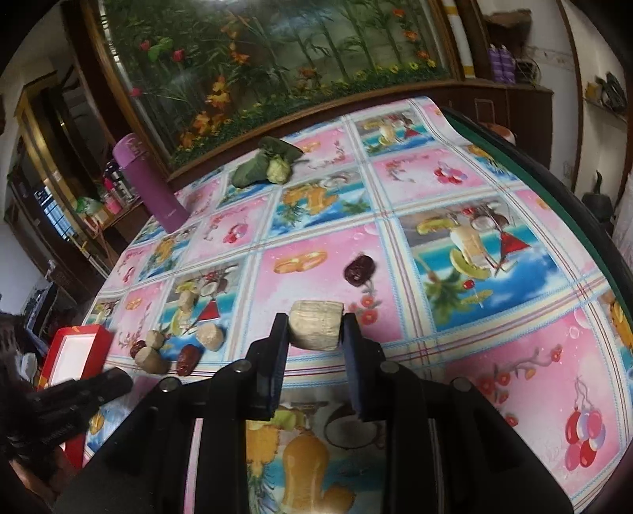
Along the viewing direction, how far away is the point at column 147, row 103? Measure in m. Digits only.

0.993

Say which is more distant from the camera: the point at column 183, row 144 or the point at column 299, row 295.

point at column 183, row 144

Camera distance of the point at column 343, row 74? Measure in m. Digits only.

0.958

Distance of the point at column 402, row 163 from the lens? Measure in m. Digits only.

0.308

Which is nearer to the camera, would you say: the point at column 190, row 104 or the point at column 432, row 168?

point at column 432, row 168

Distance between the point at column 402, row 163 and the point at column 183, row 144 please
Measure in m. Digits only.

1.413

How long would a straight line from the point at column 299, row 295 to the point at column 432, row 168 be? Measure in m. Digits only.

0.234

